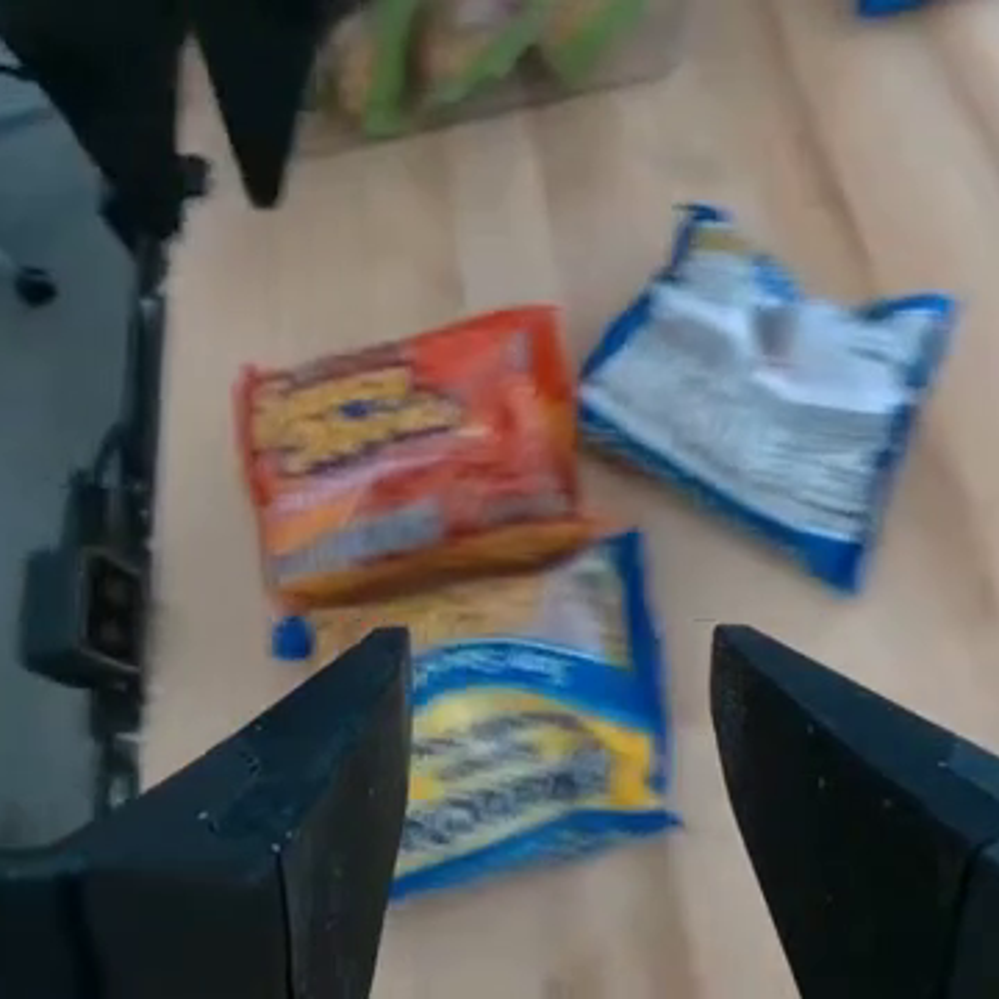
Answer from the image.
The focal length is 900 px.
If this image were rotated a full 360 degrees, on which side of the blue-yellow packet @ column 539, row 703 would the blue-white-yellow packet @ column 756, row 384 be, right or left?
[A] left [B] right
Answer: B
If the robot must leave behind whichever item appears nearer the top of the photo, which of the blue-yellow packet @ column 539, row 703 or the blue-white-yellow packet @ column 756, row 384 does it take?
[A] the blue-white-yellow packet [B] the blue-yellow packet
Answer: B
If y coordinates were measured upward from the bottom edge of the photo, which of the red-orange packet @ column 403, row 434 or the blue-yellow packet @ column 539, row 703 would have the smaller y?
[A] the blue-yellow packet [B] the red-orange packet
Answer: A
